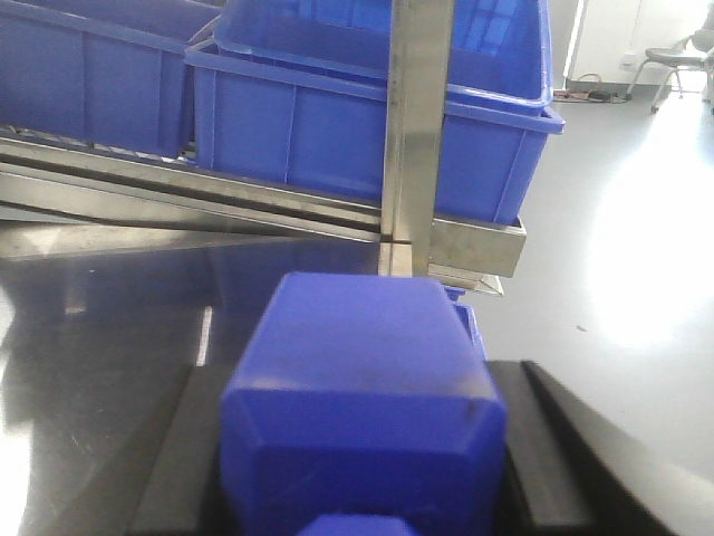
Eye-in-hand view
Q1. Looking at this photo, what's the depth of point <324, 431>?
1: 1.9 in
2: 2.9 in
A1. 2

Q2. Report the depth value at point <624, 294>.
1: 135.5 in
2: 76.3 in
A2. 2

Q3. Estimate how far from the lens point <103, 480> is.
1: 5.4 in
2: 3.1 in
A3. 2

